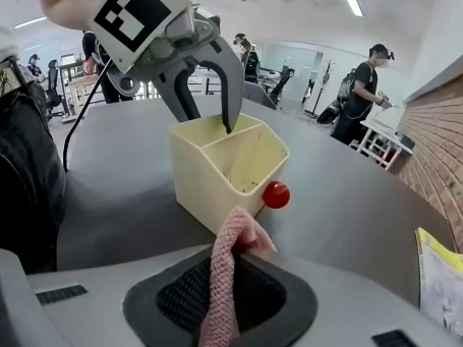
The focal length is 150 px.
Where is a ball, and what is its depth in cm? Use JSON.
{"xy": [276, 194], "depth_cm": 16.5}
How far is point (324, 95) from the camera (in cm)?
395.1
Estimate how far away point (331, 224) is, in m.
0.204
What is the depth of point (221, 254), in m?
0.081
